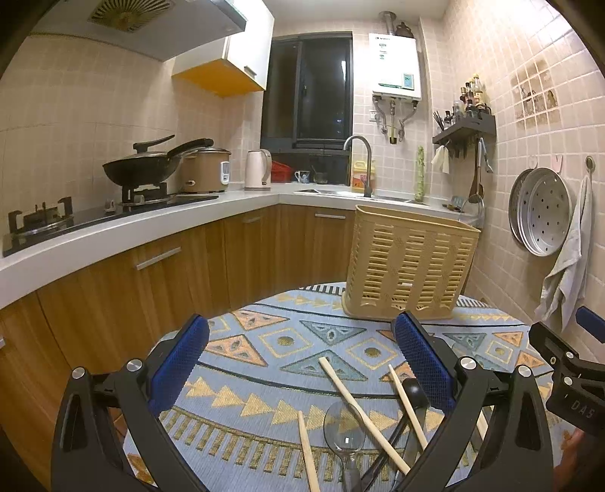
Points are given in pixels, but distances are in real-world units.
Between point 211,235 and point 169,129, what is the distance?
2.706 feet

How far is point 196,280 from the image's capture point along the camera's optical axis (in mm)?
614

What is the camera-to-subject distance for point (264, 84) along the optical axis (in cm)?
122.7

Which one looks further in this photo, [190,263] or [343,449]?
[190,263]

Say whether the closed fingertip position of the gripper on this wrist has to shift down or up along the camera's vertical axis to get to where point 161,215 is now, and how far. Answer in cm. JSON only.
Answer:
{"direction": "up", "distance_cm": 11.4}

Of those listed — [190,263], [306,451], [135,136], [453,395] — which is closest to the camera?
[453,395]

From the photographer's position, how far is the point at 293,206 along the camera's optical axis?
1.120m

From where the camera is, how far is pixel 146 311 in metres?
0.428

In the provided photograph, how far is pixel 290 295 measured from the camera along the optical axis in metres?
0.361

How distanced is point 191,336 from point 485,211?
122.4cm

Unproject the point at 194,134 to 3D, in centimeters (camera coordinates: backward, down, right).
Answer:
(-118.8, -71.2, -66.1)

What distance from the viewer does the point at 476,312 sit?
1.054ft

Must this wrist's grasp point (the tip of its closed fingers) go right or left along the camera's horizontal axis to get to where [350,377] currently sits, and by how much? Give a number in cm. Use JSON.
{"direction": "right", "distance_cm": 5.0}

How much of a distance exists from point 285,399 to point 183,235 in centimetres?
49.1

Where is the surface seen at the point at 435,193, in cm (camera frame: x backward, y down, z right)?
(-129.8, -37.0, 86.4)

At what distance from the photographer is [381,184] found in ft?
4.976

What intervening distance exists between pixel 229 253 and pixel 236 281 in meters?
0.133

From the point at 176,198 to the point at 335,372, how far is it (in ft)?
2.588

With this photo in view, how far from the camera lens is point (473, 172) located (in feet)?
3.039

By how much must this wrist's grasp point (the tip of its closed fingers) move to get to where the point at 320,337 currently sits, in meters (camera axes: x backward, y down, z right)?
(-0.139, 0.070, 0.022)

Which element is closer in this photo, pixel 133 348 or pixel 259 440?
pixel 259 440

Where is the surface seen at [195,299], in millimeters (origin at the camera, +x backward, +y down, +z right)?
(-614, 139, -309)

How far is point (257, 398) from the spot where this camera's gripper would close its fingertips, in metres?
0.115

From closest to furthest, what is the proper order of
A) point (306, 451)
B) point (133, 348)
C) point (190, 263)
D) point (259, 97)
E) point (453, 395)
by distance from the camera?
point (453, 395) → point (306, 451) → point (133, 348) → point (190, 263) → point (259, 97)

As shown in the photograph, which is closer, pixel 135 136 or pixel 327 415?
pixel 327 415

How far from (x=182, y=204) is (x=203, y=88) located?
1071 millimetres

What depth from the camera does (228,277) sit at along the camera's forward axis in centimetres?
79.0
